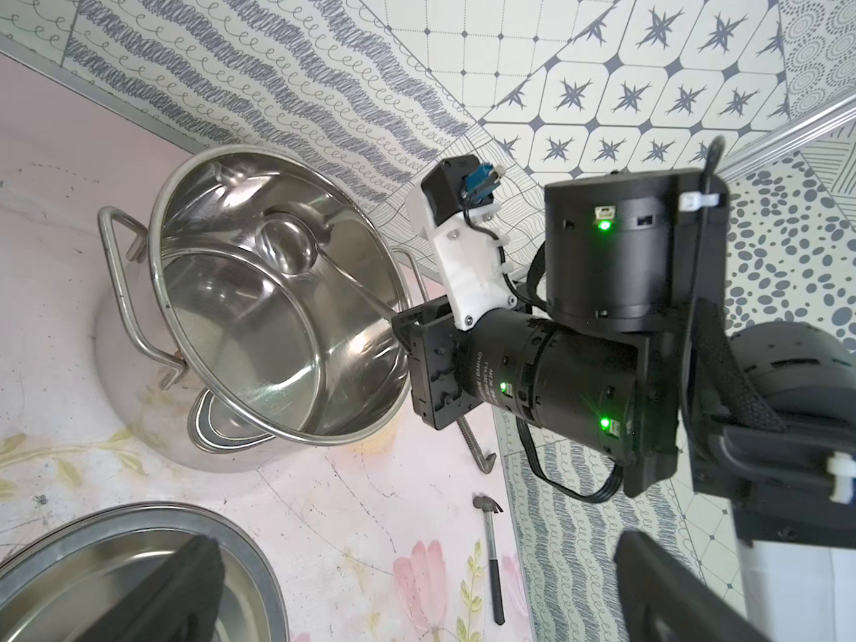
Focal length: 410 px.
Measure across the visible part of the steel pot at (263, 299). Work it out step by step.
Real size ≈ 29.3 cm
Edges: (248, 146), (253, 468)
Size in the image = √((253 − 248)² + (468 − 146)²) = 322 px
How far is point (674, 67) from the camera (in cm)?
55.9
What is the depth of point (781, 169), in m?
0.682
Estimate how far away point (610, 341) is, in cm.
19.5
